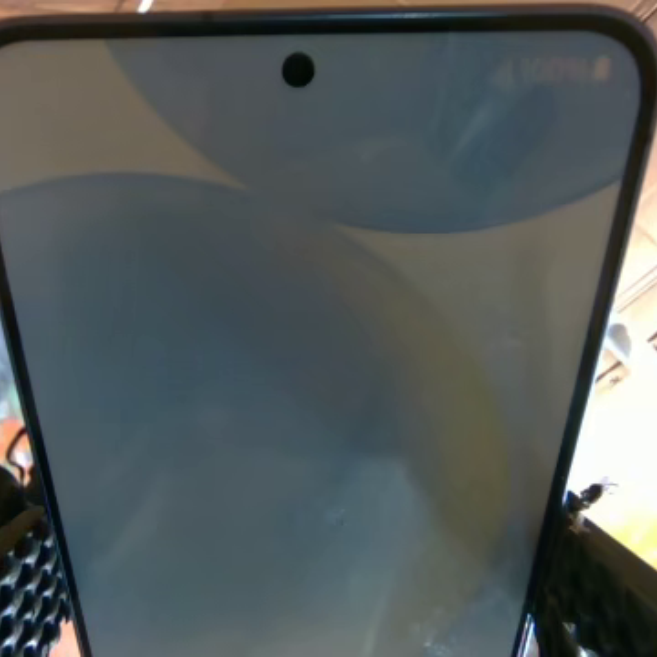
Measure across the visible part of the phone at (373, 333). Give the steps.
Real size ≈ 7.3 cm
Endpoints: (7, 338), (600, 331)
Size in pixels = √((600 - 7)² + (338 - 331)²) = 593 px
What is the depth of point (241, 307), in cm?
7.2
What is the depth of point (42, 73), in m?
0.06
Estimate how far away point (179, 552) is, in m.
0.09
